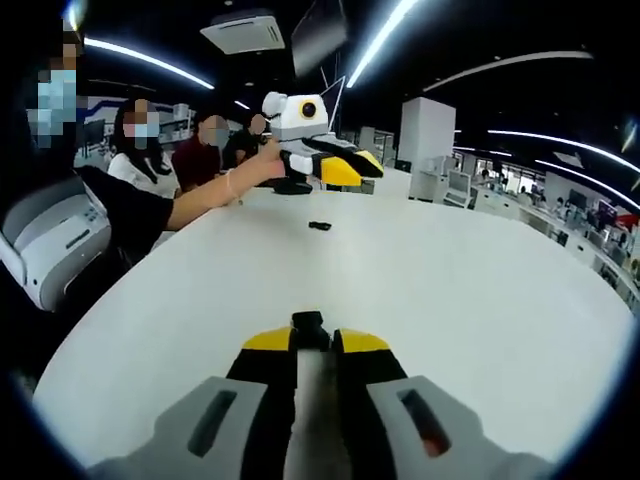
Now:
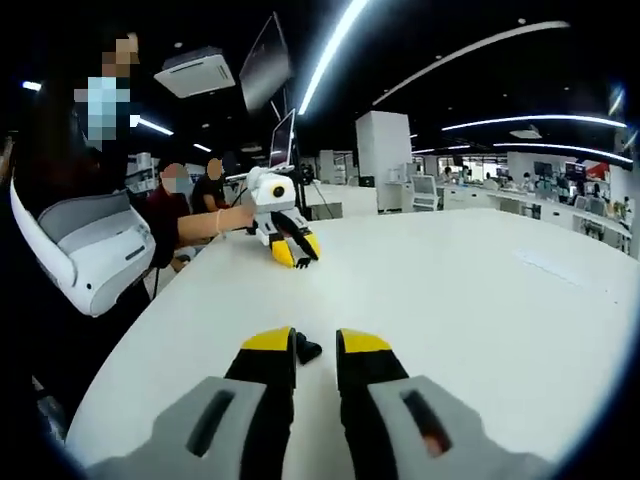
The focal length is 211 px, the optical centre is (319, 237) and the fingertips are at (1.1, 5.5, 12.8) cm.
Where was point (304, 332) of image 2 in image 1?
[317, 309]
